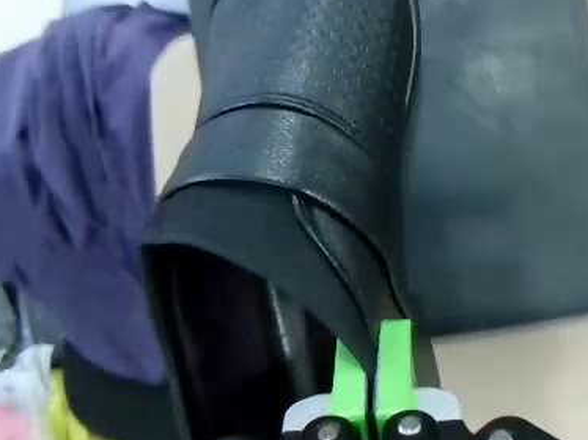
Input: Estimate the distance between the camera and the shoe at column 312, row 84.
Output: 0.152 m
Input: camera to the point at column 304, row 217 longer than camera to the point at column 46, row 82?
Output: no
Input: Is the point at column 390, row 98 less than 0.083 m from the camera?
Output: no
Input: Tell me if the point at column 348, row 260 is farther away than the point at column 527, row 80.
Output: no
